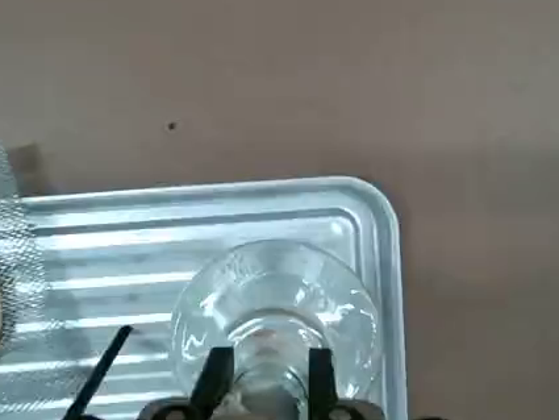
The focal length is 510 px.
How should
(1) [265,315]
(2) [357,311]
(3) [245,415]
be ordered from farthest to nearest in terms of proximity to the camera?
(2) [357,311]
(1) [265,315]
(3) [245,415]

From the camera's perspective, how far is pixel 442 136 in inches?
9.68

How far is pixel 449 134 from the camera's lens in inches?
9.68

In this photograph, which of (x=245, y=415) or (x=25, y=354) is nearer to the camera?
(x=245, y=415)

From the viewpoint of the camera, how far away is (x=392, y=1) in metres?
0.240

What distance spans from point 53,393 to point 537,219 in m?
0.257

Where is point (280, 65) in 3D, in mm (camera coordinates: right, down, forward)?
(1, -69, 243)

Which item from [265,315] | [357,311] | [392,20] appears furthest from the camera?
[392,20]

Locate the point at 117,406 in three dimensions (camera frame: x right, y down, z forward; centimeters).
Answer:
(-8.1, 9.8, 25.8)

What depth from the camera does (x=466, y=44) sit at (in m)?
0.241

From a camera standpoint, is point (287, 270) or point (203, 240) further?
point (203, 240)

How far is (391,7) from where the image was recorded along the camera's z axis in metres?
0.240

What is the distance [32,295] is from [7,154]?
0.069 m

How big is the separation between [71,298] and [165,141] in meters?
0.089

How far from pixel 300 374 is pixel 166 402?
44 millimetres

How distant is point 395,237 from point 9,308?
0.614 feet

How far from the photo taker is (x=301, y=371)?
0.487 ft

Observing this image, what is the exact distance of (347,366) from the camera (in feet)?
0.633

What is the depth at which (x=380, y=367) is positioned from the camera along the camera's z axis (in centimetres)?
25.1

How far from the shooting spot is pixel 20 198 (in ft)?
0.796

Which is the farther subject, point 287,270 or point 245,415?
point 287,270

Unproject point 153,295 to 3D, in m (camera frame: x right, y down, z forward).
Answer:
(-0.061, 0.042, 0.252)

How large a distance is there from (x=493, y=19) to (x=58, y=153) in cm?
21.9
